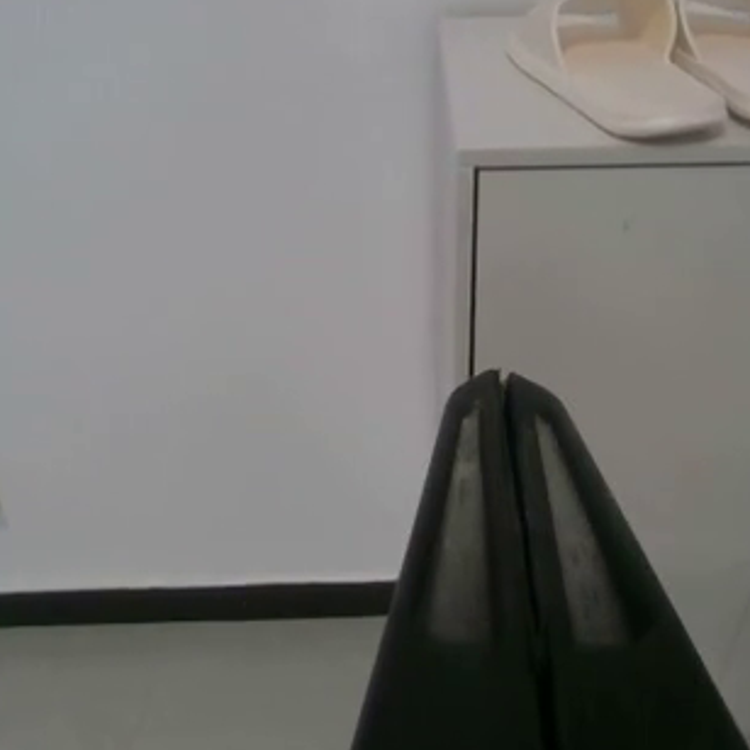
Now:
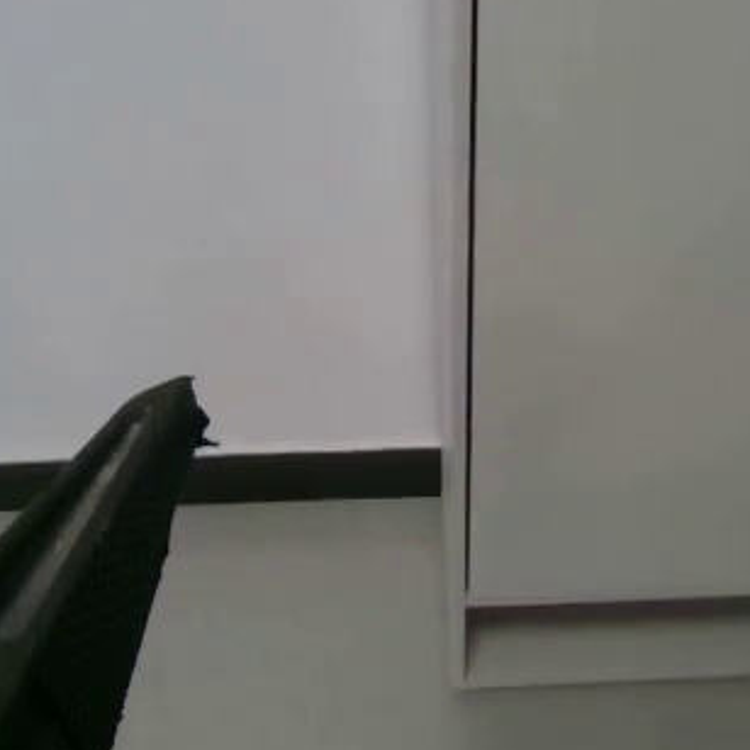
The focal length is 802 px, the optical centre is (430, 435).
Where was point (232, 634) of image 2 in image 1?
[263, 744]
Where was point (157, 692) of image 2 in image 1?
out of view
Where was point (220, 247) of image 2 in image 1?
[259, 437]
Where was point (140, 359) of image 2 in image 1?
[187, 515]
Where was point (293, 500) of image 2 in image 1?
[311, 618]
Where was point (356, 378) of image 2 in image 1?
[368, 529]
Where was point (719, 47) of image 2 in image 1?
[645, 431]
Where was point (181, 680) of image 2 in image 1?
out of view
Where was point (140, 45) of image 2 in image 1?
[202, 301]
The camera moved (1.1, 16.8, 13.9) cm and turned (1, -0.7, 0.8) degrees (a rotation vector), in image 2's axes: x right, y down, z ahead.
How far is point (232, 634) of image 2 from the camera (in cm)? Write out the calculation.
In image 1: (263, 744)
Lens distortion: small
Without the rotation = (263, 744) rotated by (-1, 0.7, -0.8) degrees = (277, 762)
Shift in y = 762 - 634 = 128 px
Pixels from centre = 762 - 435 = 327 px
Depth = (focal length × move down - pixels from centre × move ahead) / shift = (802 × 16.8 - 327 × 13.9) / 128 = (13473.6 - 4545.3) / 128 = 8928.3 / 128 = 69.8 cm
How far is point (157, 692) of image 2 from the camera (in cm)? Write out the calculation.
In image 1: out of view, so can't triangulate
Depth by eye ≈ 65.1 cm
